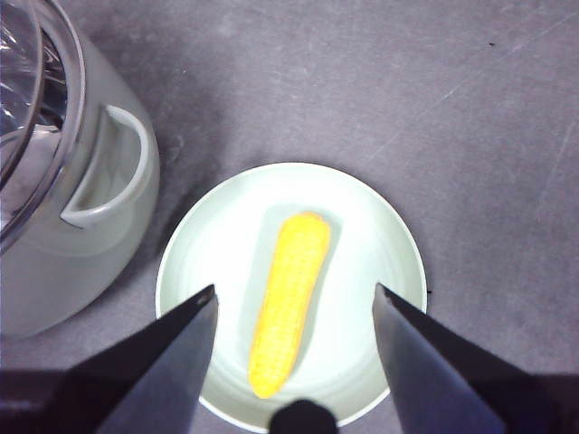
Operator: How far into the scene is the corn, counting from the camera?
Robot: ~28.7 cm
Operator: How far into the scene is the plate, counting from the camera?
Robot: ~32.3 cm
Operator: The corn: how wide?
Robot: ~3.3 cm
